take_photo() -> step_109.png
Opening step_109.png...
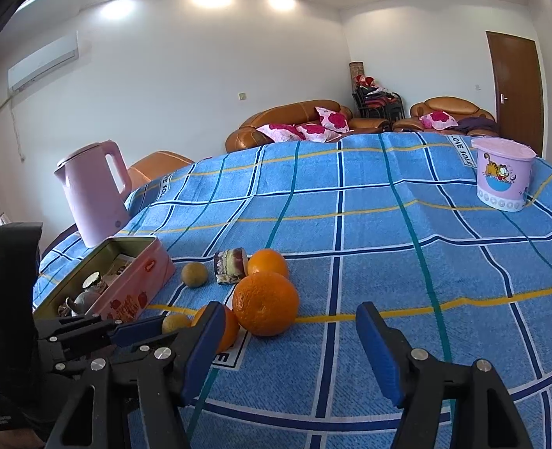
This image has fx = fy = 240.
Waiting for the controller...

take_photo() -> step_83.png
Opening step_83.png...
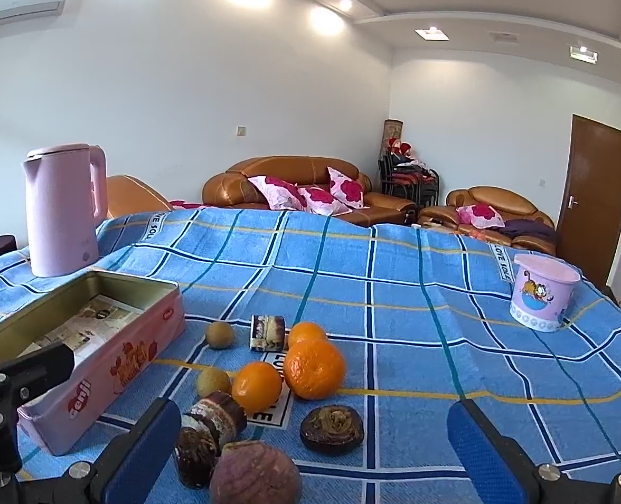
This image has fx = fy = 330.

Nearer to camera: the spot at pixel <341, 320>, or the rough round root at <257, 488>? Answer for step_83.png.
The rough round root at <257, 488> is nearer.
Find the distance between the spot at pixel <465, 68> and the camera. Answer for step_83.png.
I'd say 3.607 metres.
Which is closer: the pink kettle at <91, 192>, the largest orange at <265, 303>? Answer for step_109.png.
The largest orange, it seems.
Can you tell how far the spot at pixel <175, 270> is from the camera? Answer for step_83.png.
The camera is 0.456 metres from the spot at pixel <175, 270>.
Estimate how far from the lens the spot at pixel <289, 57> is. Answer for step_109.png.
I'd estimate 2.808 metres.
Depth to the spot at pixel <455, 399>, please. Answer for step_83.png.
0.227 metres from the camera.
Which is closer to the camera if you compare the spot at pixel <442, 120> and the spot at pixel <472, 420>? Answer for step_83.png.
I'd say the spot at pixel <472, 420>.
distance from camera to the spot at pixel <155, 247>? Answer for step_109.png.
About 0.247 metres from the camera.
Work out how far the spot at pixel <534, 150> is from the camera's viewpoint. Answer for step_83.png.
The camera is 3.258 metres from the spot at pixel <534, 150>.
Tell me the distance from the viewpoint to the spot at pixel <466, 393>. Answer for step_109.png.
Around 0.044 metres.
